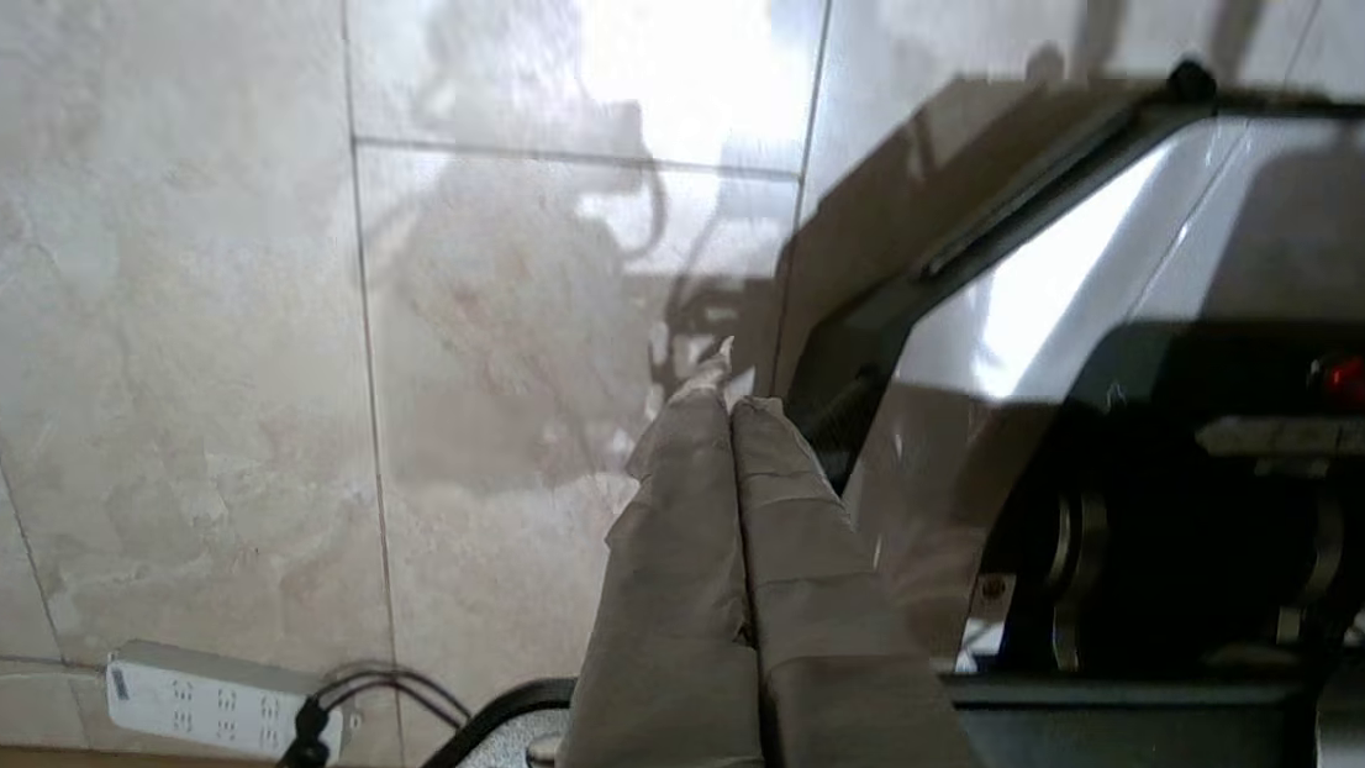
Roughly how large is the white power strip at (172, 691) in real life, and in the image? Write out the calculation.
Actual span: about 19.1 cm
Opposite edges: (106, 678), (293, 717)
Apparent span = sqrt((293 - 106)^2 + (717 - 678)^2) = 191 px
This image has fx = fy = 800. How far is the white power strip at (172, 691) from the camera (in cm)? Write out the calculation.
Distance from the camera = focal length * actual span / apparent span = 800 * 19.1 / 191 = 80.0 cm
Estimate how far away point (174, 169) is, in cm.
60.0
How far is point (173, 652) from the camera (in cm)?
79.2
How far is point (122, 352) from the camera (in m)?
0.665
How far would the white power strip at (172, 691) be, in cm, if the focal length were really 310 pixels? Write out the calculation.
Distance from the camera = focal length * actual span / apparent span = 310 * 19.1 / 191 = 31.0 cm
